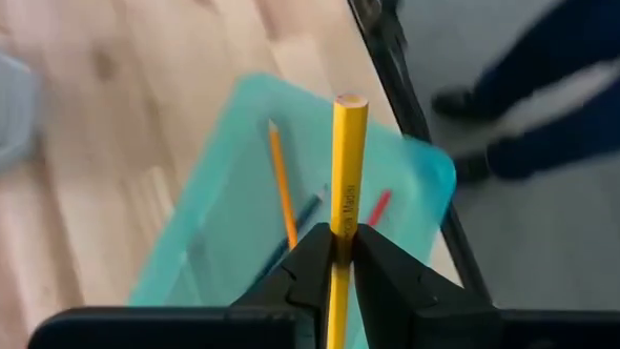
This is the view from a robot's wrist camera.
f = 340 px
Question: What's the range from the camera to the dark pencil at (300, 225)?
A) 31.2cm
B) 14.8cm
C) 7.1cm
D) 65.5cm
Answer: A

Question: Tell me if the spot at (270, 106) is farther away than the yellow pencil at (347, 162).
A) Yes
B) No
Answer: A

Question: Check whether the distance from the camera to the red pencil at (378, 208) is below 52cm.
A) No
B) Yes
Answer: B

